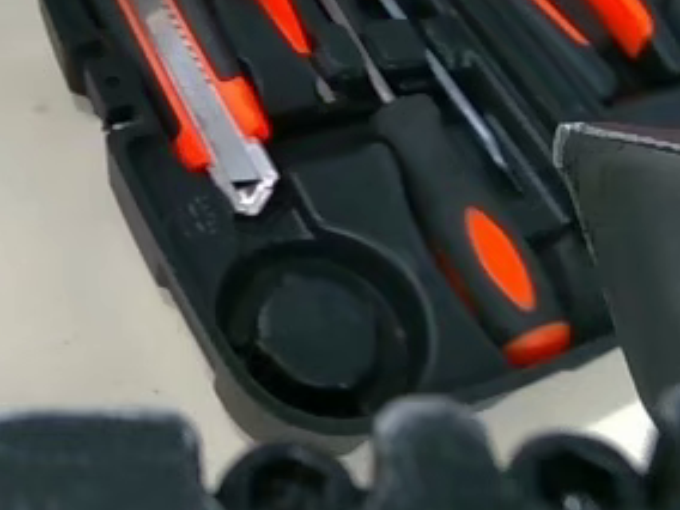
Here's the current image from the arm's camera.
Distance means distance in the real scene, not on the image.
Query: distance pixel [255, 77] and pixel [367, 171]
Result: approx. 4.7 cm
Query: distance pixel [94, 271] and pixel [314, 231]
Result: approx. 6.2 cm
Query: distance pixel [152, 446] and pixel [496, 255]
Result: approx. 22.5 cm
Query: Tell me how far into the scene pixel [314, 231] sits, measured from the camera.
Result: approx. 26.5 cm
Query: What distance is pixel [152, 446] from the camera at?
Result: approx. 5.0 cm
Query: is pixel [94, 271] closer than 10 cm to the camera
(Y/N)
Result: N
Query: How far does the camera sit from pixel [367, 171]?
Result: approx. 27.6 cm
